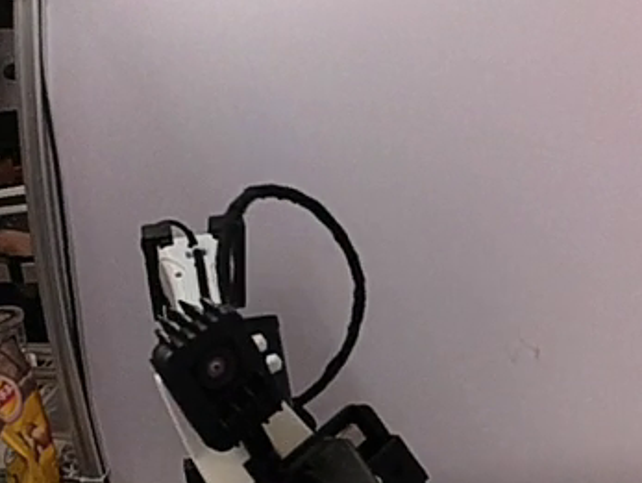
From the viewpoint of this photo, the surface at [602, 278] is 0.710 metres away.
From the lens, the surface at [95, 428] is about 0.786 metres away.
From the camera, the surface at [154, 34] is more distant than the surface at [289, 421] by 0.402 metres.
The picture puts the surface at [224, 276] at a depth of 0.509 metres.
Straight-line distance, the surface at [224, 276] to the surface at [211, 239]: 0.037 metres.
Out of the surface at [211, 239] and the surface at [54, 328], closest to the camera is the surface at [211, 239].
